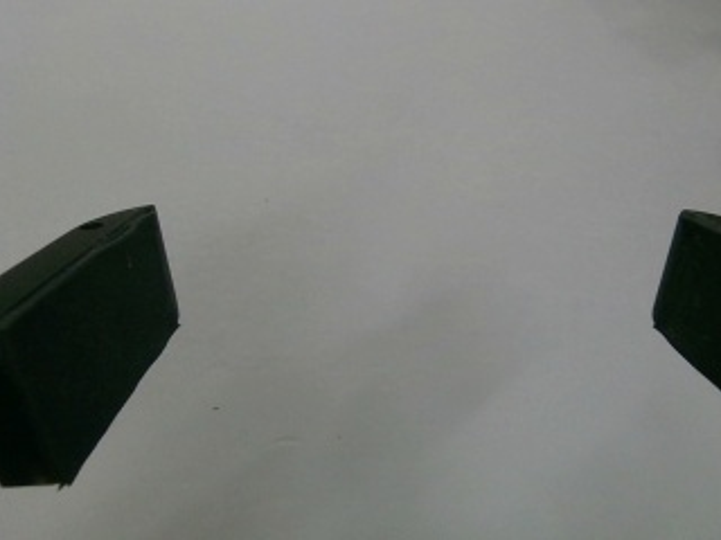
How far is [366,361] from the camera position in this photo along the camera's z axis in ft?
0.561

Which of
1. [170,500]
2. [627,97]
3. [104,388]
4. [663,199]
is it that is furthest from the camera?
[627,97]

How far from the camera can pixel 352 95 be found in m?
0.245

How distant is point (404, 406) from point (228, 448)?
0.057 metres

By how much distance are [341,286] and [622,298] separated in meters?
0.115

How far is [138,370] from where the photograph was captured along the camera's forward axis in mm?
81

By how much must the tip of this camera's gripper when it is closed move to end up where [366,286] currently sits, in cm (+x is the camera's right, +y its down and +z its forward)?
(-0.8, 1.1, 8.0)

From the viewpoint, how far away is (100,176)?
204 millimetres

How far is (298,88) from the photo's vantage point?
24.4 centimetres

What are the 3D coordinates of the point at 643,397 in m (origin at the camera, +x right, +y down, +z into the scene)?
(0.103, 0.047, 0.172)

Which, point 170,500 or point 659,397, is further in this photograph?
point 659,397

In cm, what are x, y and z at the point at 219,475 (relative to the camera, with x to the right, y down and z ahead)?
(-4.2, 6.1, 14.8)

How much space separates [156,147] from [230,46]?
79 mm

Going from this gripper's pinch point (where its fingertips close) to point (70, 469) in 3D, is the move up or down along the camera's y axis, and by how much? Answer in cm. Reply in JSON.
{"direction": "down", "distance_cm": 3.1}

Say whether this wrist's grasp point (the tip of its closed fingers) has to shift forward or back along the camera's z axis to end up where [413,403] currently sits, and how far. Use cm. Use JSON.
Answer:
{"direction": "forward", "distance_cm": 5.7}

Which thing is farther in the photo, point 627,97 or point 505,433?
point 627,97

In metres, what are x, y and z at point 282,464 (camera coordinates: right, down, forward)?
(-0.023, 0.060, 0.151)

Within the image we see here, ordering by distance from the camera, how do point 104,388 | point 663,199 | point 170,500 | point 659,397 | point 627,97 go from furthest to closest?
point 627,97, point 663,199, point 659,397, point 170,500, point 104,388

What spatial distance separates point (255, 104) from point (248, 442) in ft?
0.512

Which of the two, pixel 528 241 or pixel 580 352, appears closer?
pixel 580 352

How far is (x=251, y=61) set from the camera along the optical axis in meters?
0.252

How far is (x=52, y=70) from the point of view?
234 millimetres

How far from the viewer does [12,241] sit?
0.184m

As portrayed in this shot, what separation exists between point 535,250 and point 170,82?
187 mm

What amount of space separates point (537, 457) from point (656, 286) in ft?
0.314

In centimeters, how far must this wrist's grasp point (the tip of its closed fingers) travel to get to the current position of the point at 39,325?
6.9

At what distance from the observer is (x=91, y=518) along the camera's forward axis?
0.456 feet
